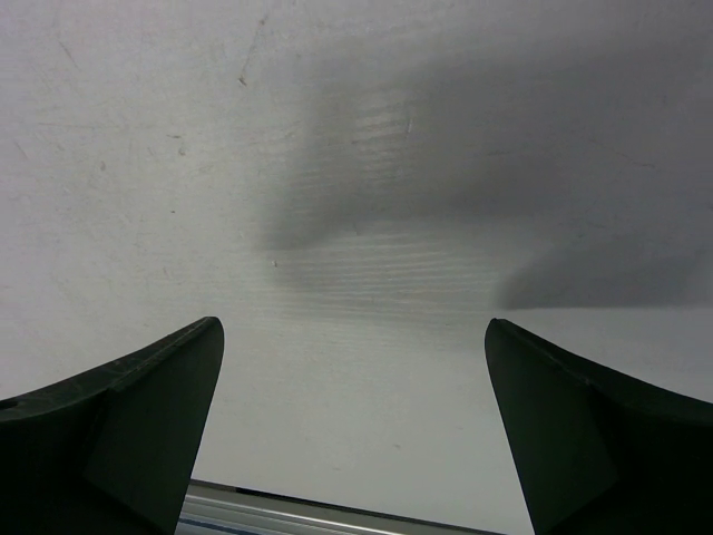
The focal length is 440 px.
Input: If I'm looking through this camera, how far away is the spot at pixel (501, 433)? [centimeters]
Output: 20.5 cm
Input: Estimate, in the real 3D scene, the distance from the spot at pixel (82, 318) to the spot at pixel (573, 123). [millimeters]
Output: 244 mm
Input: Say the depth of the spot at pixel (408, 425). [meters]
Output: 0.221 m
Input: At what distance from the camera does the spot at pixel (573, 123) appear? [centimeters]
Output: 11.0 cm
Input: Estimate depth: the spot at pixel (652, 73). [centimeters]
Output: 9.9 cm
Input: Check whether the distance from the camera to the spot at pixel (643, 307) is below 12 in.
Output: yes
